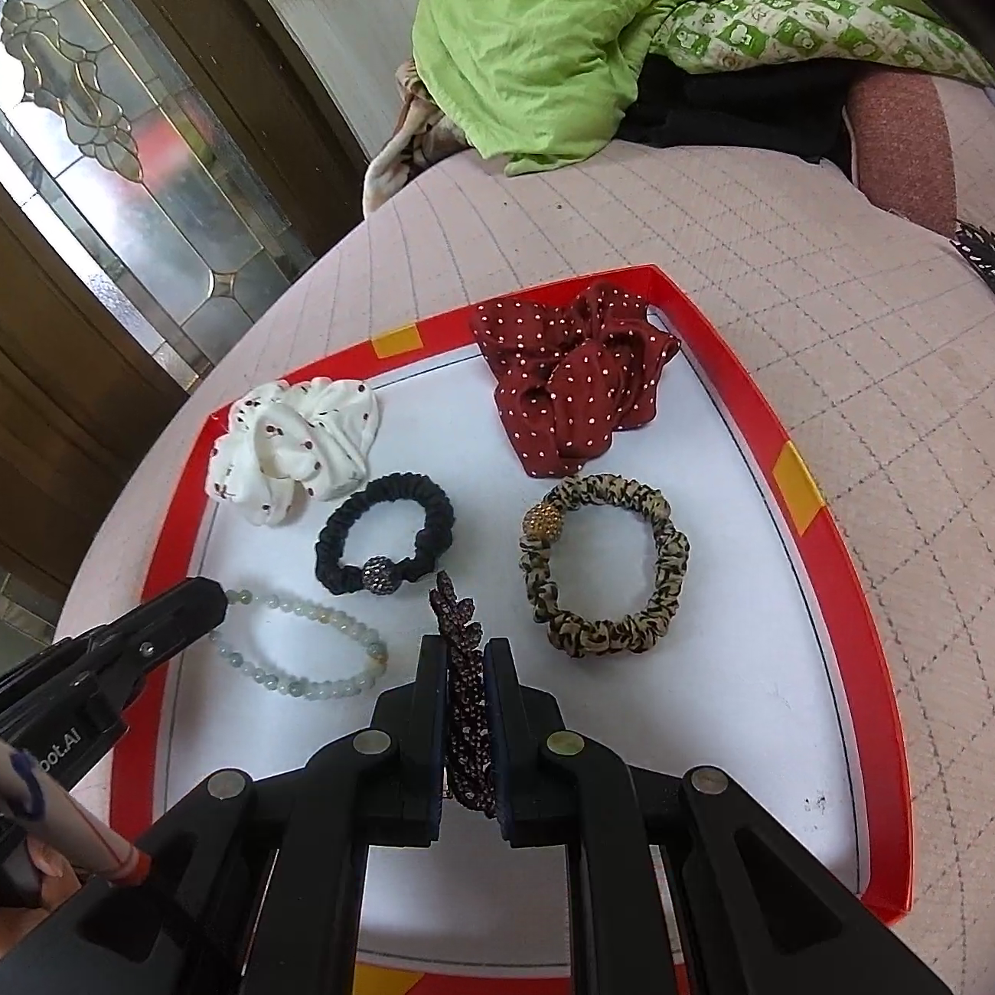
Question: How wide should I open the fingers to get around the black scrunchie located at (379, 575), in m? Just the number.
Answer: 0.059

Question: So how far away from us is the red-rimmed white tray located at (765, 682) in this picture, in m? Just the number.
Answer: 0.108

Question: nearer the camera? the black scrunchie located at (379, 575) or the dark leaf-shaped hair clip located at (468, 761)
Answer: dark leaf-shaped hair clip

